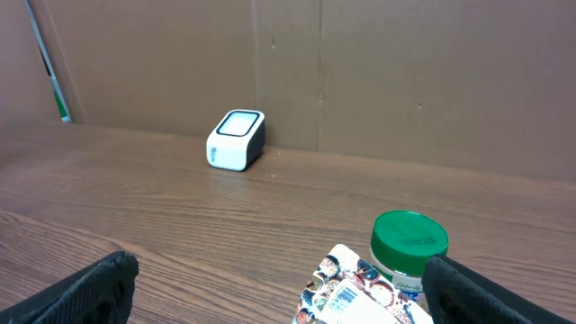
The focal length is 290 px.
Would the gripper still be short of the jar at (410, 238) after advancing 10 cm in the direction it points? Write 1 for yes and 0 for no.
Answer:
1
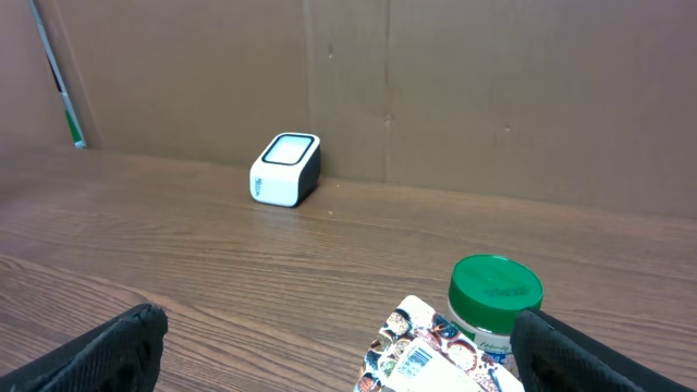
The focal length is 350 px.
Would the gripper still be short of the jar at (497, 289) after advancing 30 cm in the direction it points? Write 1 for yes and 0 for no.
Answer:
0
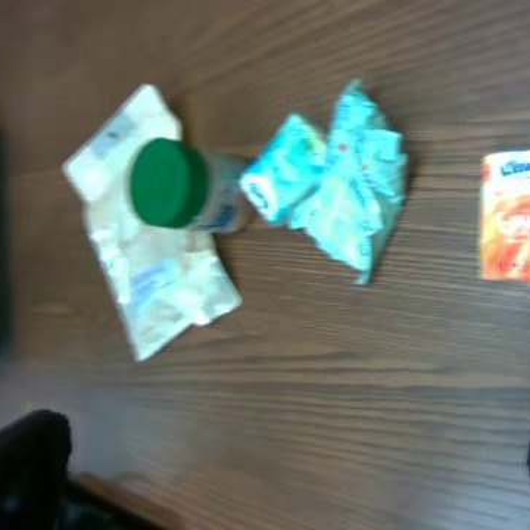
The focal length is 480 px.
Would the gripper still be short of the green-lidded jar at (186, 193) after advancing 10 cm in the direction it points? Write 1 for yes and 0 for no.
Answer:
1
